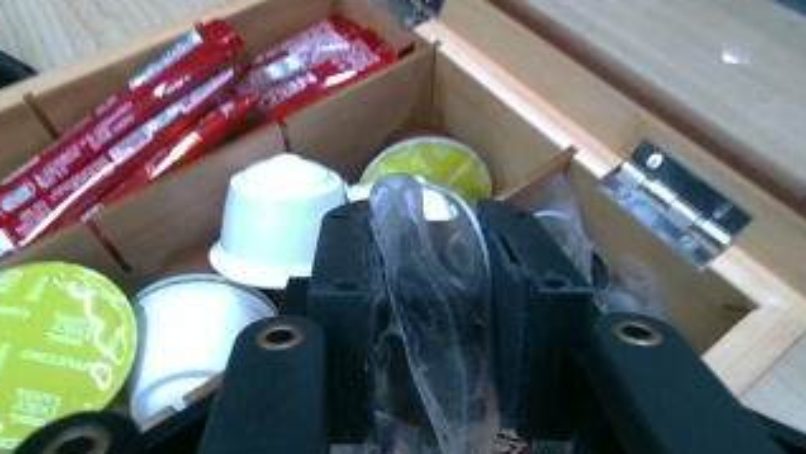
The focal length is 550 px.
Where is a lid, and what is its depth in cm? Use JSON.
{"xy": [756, 95], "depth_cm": 29.7}
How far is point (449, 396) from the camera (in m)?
0.085
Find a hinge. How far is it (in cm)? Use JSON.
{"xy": [688, 214], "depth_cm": 16.4}
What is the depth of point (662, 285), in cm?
17.0
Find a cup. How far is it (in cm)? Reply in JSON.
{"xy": [285, 191], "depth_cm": 17.3}
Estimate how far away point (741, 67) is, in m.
0.310
